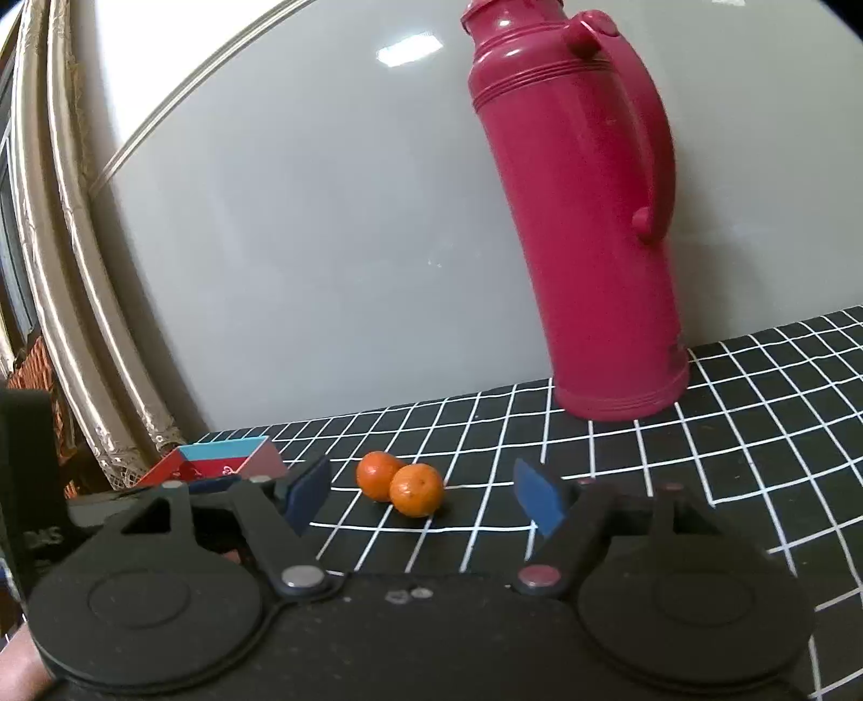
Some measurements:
Q1. Not the length, the width: how wide is the orange at (418, 485), in cm?
A1. 3.9 cm

Q2. please estimate depth for the orange at (418, 485)
Measure in cm.
A2. 26.9 cm

